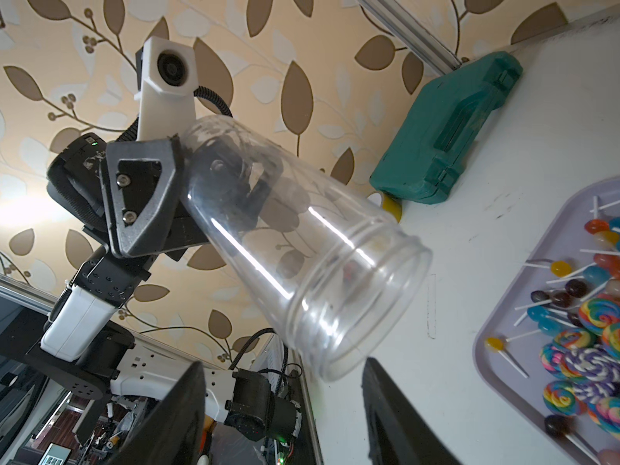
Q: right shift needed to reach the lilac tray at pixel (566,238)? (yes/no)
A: yes
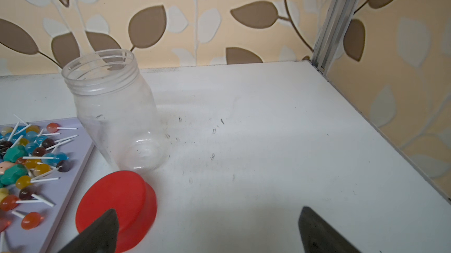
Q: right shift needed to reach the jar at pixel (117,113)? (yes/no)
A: no
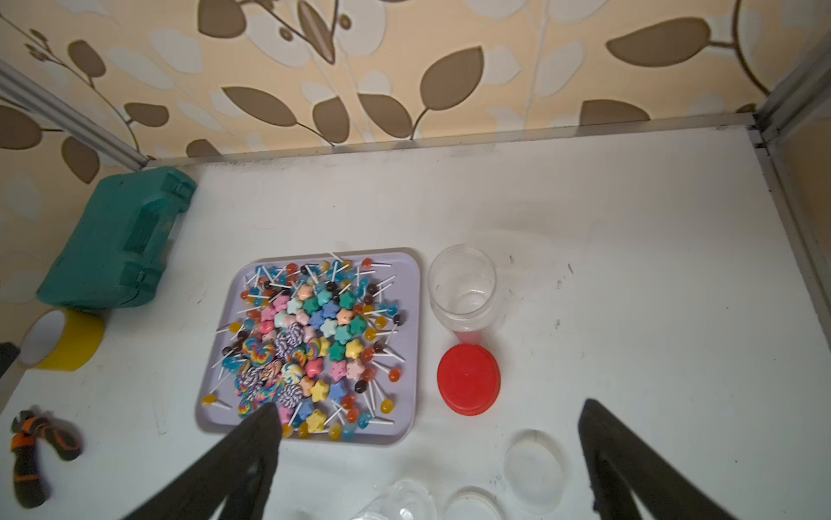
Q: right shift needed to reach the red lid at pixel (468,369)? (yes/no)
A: yes
